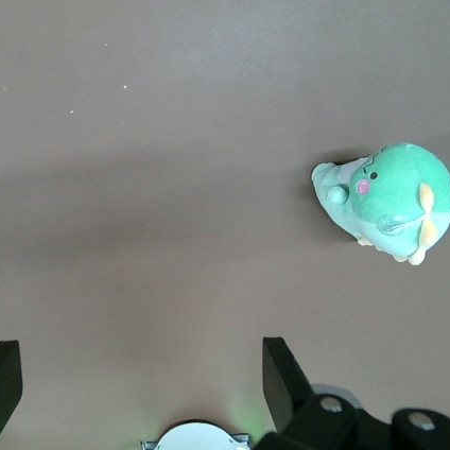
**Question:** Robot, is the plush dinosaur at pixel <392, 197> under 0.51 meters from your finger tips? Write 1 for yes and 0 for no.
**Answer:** 1

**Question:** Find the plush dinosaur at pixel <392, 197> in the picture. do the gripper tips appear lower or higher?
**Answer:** lower

